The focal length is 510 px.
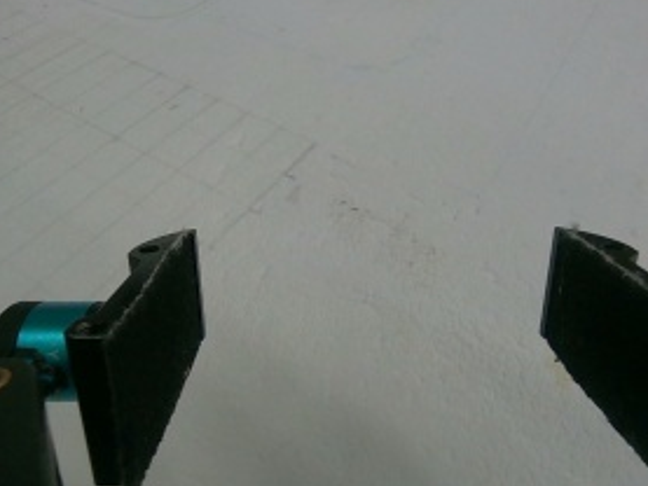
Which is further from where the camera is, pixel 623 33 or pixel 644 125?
pixel 623 33

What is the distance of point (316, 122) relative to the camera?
0.240m

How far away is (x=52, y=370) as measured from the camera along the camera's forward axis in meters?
0.075

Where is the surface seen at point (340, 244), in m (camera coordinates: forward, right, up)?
(0.194, 0.006, 0.000)

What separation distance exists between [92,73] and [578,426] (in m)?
0.267

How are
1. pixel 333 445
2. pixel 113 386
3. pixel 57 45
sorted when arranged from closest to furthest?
pixel 113 386 → pixel 333 445 → pixel 57 45

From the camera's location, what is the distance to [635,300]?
7.6 cm

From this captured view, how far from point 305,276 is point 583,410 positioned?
9.9 centimetres

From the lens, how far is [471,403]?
6.16 inches

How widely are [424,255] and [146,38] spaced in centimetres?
20.6

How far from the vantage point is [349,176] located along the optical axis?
218 mm

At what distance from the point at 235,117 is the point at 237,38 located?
0.072 m

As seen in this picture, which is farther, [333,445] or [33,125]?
[33,125]

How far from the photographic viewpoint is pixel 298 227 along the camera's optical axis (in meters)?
0.199

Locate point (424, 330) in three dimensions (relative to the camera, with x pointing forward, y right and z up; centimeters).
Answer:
(17.2, 3.4, -3.0)

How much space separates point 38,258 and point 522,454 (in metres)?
0.178

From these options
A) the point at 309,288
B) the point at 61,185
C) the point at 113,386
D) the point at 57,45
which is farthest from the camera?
the point at 57,45

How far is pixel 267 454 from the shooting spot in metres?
0.146

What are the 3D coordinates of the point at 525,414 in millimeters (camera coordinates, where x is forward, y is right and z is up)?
(154, 61, -52)

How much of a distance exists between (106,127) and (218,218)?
0.267 ft

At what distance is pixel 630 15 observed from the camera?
0.311 meters

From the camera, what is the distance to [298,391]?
158mm

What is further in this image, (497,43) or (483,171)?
(497,43)
